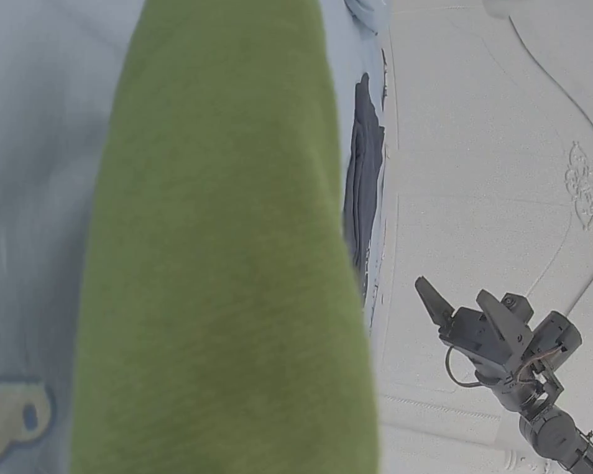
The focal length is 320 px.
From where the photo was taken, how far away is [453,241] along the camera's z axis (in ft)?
2.766

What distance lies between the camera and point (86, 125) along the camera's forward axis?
10.6 centimetres

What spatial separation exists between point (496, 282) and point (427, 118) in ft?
1.577

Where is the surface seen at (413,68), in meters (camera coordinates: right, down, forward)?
(0.380, -0.526, 0.994)

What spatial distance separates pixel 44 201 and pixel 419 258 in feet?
2.881

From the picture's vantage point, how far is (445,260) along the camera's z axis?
83.9cm

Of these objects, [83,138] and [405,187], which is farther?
[405,187]

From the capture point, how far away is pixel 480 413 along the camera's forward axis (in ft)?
2.344

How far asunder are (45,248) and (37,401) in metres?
0.057

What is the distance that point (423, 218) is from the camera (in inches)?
34.83

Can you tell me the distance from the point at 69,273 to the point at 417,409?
883 mm

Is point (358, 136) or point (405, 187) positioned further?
point (405, 187)

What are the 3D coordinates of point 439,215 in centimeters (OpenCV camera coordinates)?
(37.9, -6.4, 87.0)

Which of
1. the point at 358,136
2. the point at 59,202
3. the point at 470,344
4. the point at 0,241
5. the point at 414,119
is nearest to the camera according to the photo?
the point at 0,241

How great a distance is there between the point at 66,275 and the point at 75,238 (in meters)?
0.015

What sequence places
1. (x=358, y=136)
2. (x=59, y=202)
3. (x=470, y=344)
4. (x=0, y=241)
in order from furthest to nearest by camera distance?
1. (x=358, y=136)
2. (x=470, y=344)
3. (x=59, y=202)
4. (x=0, y=241)

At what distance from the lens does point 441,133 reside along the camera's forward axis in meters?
0.919

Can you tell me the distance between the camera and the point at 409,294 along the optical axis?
85.0 centimetres

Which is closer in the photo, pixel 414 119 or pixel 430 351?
pixel 430 351

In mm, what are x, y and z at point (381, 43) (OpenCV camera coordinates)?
(282, -594, 970)

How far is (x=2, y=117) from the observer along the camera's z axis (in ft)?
0.246

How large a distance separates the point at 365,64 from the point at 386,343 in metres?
0.673

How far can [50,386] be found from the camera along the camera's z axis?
0.085 metres
